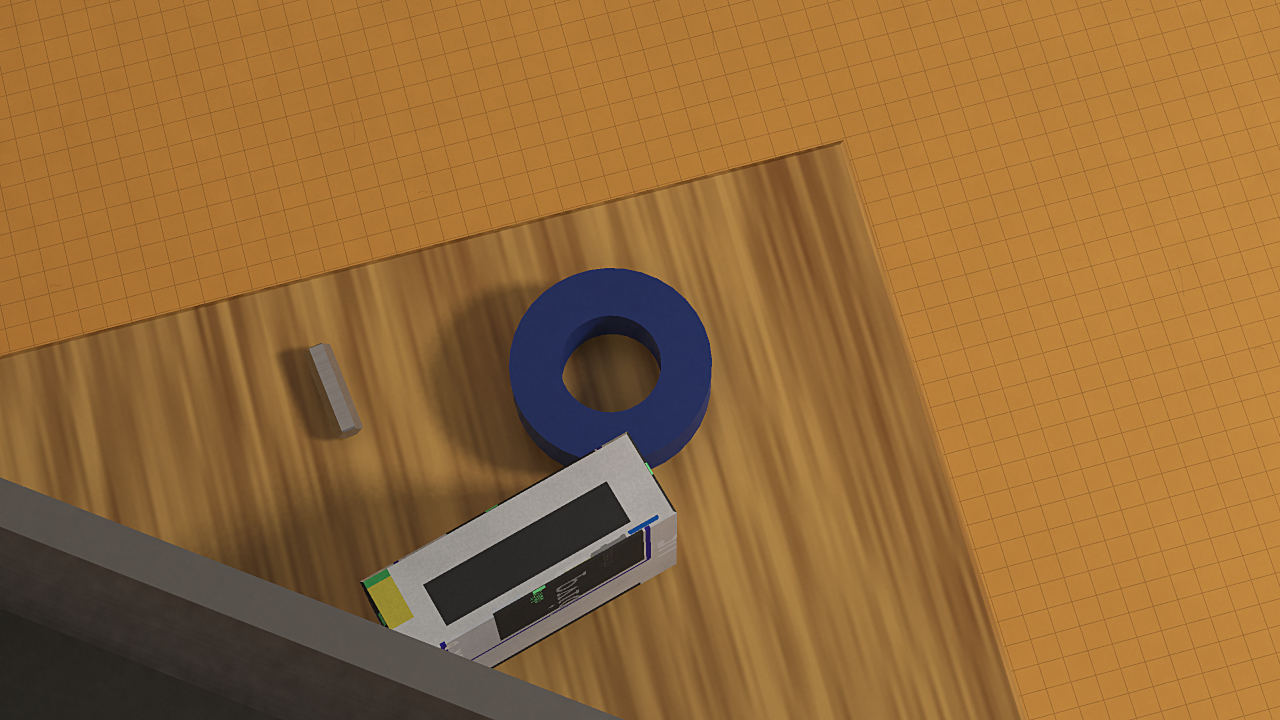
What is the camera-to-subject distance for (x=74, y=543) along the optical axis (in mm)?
695

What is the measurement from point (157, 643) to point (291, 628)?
4.65 inches

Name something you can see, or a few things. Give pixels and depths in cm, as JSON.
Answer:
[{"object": "box", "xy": [533, 559], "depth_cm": 79.9}]

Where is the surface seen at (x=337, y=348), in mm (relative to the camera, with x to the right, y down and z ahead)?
(-98, -4, 889)

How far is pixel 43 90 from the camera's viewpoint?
1.602 m

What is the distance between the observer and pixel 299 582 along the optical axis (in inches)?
34.08

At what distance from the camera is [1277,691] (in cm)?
148.8

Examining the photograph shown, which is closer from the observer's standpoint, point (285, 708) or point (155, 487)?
point (285, 708)

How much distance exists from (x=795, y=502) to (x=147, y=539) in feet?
0.813

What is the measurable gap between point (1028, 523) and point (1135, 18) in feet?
1.028

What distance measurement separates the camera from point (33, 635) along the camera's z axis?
33.80 inches

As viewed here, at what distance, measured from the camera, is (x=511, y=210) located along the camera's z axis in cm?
157.7

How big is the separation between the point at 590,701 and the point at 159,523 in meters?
0.148

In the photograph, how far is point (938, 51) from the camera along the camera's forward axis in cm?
160.4

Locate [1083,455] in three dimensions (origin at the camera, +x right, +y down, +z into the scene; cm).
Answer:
(24.7, 5.3, 152.9)

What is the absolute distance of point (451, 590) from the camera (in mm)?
797

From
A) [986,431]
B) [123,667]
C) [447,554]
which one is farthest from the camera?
[986,431]
